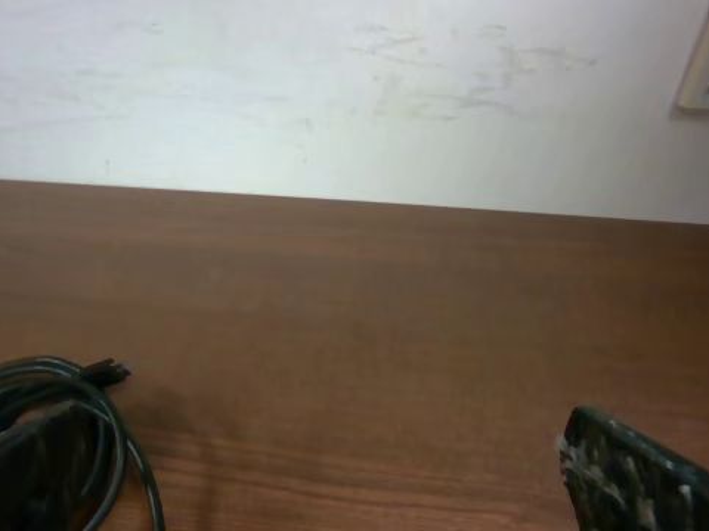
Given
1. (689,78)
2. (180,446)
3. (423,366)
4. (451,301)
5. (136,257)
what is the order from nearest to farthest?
(180,446), (423,366), (451,301), (136,257), (689,78)

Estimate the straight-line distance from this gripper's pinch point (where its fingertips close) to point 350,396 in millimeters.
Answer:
246

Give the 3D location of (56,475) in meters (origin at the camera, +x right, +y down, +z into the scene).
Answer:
(-0.053, 0.037, 0.082)

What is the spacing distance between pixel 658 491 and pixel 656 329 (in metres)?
0.42

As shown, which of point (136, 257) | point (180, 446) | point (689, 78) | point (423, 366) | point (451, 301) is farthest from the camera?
point (689, 78)

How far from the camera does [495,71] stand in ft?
1.77

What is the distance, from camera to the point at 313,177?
61.2 centimetres

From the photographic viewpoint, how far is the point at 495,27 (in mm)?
518

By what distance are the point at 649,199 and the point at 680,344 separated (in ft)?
0.85

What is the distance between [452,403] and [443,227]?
278 mm

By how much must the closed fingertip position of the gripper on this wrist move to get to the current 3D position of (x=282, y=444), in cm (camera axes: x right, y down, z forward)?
(-3.9, 7.7, 20.0)

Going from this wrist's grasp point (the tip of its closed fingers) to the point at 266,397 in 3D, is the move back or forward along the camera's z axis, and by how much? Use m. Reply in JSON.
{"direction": "forward", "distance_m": 0.232}

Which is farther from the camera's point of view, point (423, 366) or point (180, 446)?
point (423, 366)

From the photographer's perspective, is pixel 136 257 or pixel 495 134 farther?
pixel 495 134

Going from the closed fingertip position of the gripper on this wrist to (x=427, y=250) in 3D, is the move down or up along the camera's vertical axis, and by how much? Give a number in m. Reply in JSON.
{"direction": "up", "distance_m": 0.051}

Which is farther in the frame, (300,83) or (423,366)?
(300,83)

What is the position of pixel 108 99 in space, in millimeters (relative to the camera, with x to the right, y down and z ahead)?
(-304, -205, 571)

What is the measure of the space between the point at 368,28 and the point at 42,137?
1.444 ft

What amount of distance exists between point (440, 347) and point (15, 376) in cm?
29.8

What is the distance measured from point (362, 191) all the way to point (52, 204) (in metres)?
0.39

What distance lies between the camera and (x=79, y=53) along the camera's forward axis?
54.5 cm

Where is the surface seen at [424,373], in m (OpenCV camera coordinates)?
(0.051, 0.080, 0.359)

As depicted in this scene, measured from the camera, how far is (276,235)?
0.54 metres

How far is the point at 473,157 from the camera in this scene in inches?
23.20

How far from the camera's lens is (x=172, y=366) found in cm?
34.6

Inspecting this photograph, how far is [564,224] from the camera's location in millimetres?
599

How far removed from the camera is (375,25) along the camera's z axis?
1.710ft
